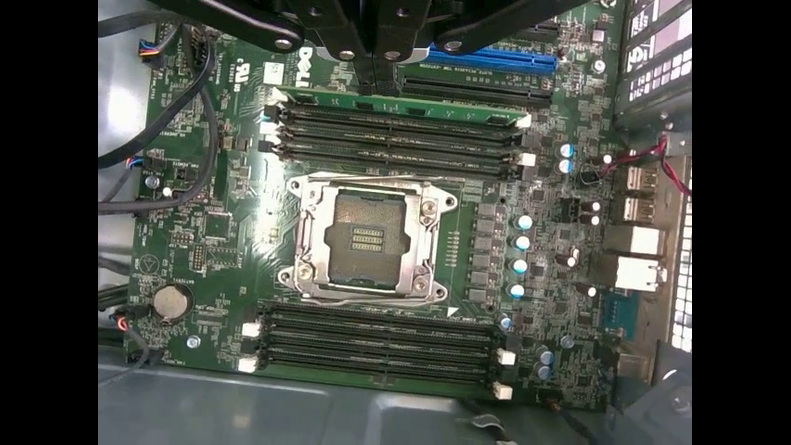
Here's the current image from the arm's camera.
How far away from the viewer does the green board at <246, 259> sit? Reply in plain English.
Around 8.7 inches.

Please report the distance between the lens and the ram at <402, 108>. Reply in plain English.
Roughly 8.0 inches from the viewpoint.

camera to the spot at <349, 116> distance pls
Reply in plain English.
Depth: 8.6 inches.

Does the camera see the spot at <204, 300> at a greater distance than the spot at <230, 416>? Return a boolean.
true

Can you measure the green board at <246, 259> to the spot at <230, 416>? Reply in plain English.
Best guess: 3.4 inches.

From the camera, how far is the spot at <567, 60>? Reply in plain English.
It's roughly 8.8 inches from the lens.

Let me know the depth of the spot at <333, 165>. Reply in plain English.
It's roughly 8.7 inches from the lens.

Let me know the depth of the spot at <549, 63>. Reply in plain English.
About 8.4 inches from the camera.

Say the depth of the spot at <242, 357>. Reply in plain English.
I'd say 8.2 inches.

